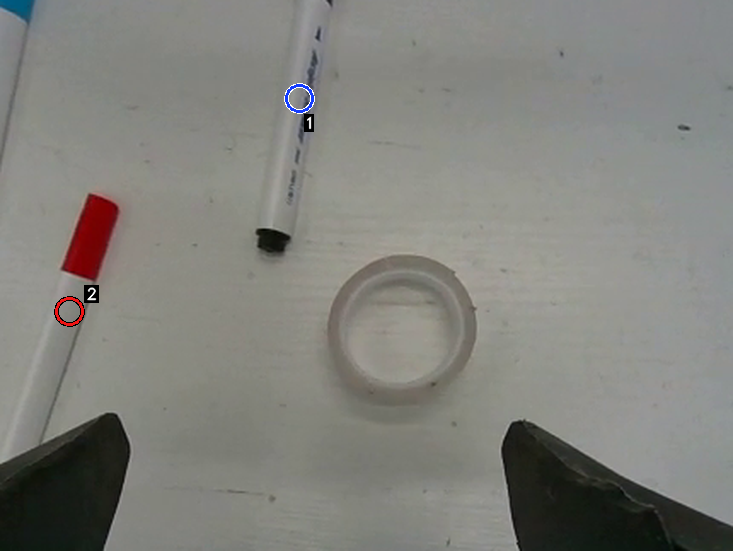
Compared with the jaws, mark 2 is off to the left.
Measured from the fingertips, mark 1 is 5.6 inches away.
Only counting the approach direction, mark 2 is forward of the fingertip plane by 3.5 inches.
